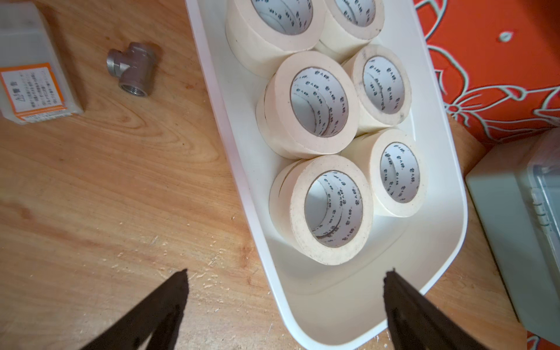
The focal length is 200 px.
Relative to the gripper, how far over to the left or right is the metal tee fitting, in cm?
left 15.5
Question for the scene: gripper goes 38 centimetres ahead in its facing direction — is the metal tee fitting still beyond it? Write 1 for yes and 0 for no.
0
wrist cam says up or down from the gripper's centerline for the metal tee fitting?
up
